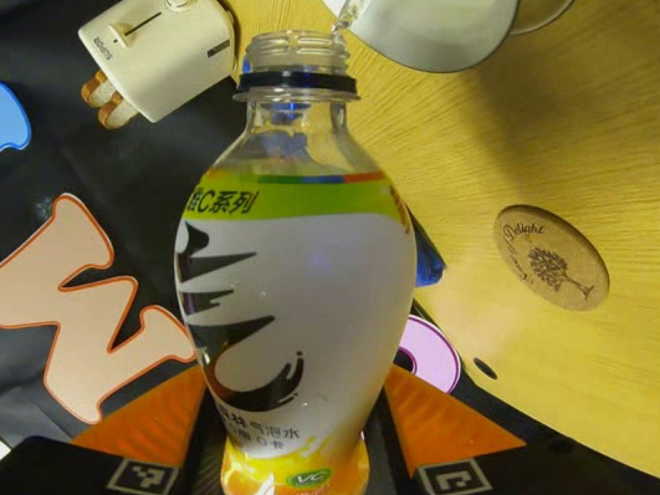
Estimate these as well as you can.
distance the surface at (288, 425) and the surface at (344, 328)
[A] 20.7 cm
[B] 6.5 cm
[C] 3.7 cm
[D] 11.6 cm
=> C
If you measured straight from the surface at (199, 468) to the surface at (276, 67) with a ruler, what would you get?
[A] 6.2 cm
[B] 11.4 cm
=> B
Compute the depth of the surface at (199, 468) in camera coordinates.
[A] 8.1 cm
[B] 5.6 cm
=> A
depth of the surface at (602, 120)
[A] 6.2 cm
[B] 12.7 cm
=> B
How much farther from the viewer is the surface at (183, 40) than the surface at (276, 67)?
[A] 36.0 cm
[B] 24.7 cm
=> B
